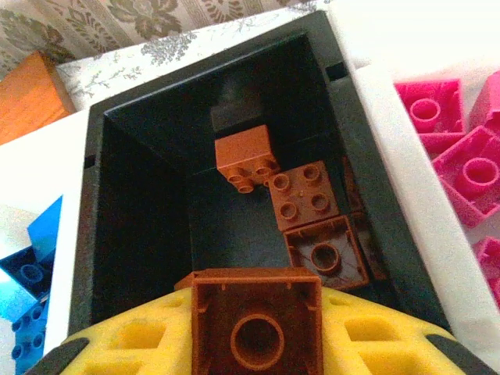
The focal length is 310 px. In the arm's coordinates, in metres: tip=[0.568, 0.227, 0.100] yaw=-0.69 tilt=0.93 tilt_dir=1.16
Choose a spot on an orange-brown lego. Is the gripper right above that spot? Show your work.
Orange-brown lego: pixel (234, 301)
Spot straight below the gripper: (256, 303)
Gap right in the picture: about -0.002 m
Gap up in the picture: about -0.001 m
Picture right, in the arm's axes = (cos(yaw), sin(yaw)) = (cos(-0.69), sin(-0.69)) = (0.771, -0.637)
Picture up, in the arm's axes = (-sin(yaw), cos(yaw)) = (0.637, 0.771)
Move = gap right * picture right + gap up * picture up = -0.002 * (0.771, -0.637) + (-0.001) * (0.637, 0.771) = (-0.002, 0.001) m
Goal = tip + move = (0.568, 0.227) + (-0.002, 0.001) = (0.566, 0.228) m
Length of the move = sqrt((-0.002)^2 + 0.001^2) = 0.002 m
Lined up (within 0.02 m)? 0.002 < 0.02, so yes
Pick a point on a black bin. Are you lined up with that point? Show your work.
Black bin: pixel (155, 203)
Spot straight below the gripper: (256, 303)
Gap right in the picture: about -0.068 m
Gap up in the picture: about 0.056 m
Picture right, in the arm's axes = (cos(yaw), sin(yaw)) = (cos(-0.69), sin(-0.69)) = (0.771, -0.637)
Picture up, in the arm's axes = (-sin(yaw), cos(yaw)) = (0.637, 0.771)
Move = gap right * picture right + gap up * picture up = -0.068 * (0.771, -0.637) + 0.056 * (0.637, 0.771) = (-0.017, 0.086) m
Goal = tip + move = (0.568, 0.227) + (-0.017, 0.086) = (0.551, 0.313) m
Length of the move = sqrt((-0.017)^2 + 0.086^2) = 0.088 m
Lined up (within 0.02 m)? 0.088 >= 0.02, so no
